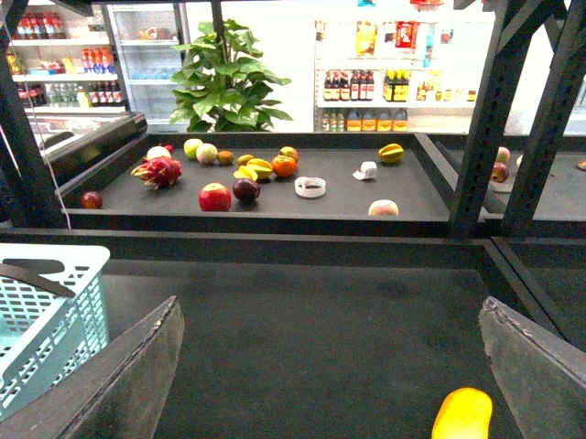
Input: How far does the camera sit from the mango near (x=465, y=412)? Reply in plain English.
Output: Maybe 47.8cm.
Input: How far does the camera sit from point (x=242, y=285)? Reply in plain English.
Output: Maybe 79.1cm.
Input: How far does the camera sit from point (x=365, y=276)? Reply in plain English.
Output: Maybe 80.6cm.
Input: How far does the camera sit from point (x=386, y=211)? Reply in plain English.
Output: Maybe 99.8cm.
